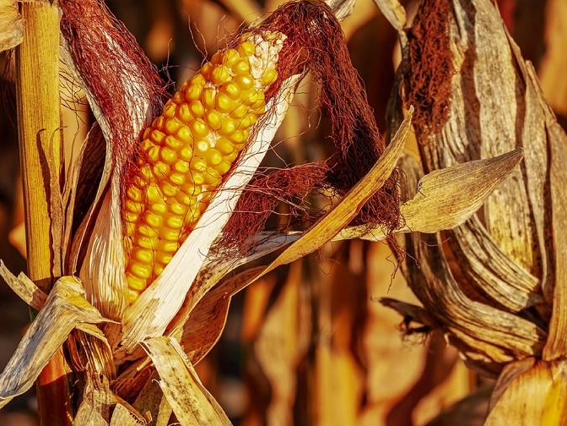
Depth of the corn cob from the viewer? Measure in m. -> 0.70
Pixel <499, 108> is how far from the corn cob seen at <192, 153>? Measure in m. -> 0.23
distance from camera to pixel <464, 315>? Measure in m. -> 0.87
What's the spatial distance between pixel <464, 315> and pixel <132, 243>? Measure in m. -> 0.24
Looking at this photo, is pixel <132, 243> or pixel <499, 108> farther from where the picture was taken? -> pixel <499, 108>
